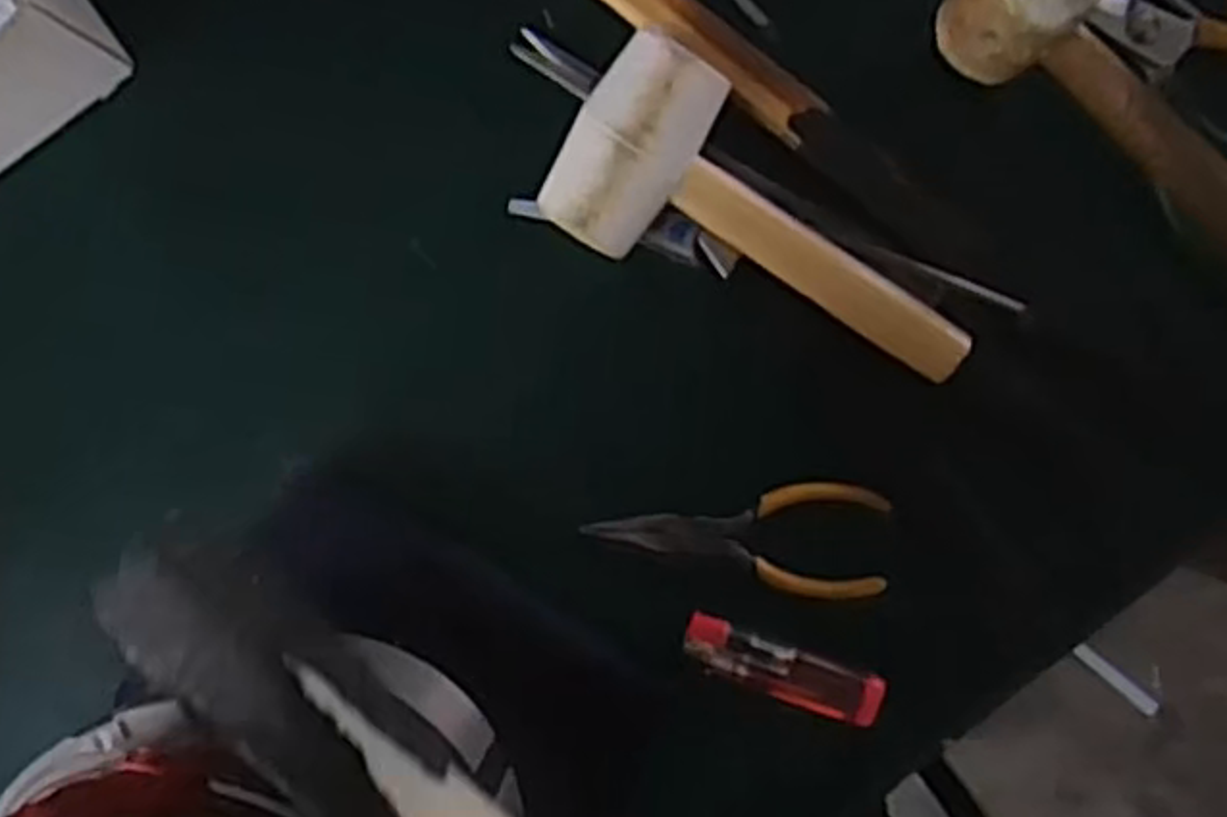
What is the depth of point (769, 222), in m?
0.44
